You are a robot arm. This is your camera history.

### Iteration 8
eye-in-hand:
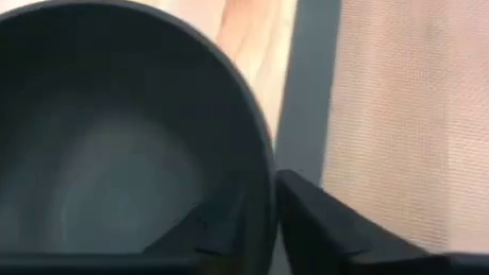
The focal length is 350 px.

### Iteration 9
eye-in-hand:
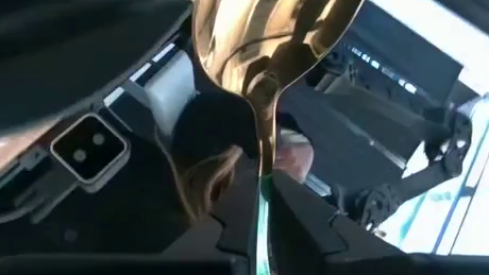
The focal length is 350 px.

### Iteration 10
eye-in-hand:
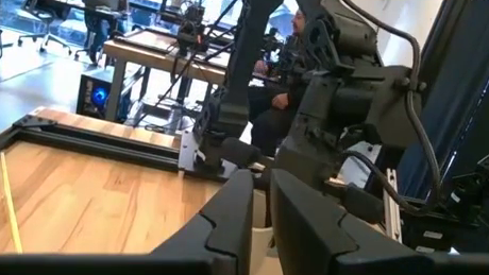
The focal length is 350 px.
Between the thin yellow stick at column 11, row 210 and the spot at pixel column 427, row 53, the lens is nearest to the thin yellow stick at column 11, row 210.
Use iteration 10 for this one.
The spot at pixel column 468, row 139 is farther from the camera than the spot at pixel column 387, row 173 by 170.5 cm.
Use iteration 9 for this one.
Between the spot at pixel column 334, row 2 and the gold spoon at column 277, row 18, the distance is 2.2 cm.
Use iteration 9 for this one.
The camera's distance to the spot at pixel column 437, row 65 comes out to 256.8 cm.
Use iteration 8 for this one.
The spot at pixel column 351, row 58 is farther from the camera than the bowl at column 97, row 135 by 5.4 cm.
